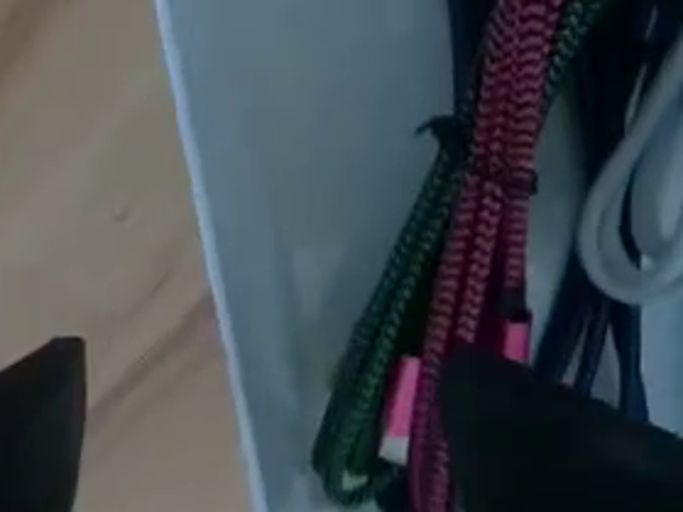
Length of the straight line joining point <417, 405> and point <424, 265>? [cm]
The distance is about 2.6 centimetres.
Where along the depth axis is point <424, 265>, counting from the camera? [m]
0.154 metres, roughly.
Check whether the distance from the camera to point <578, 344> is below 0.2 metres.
Yes
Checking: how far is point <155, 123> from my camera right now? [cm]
Roughly 18.0 centimetres from the viewpoint.
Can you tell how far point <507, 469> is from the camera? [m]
Somewhere near 0.091 metres.
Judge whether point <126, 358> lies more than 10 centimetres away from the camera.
Yes
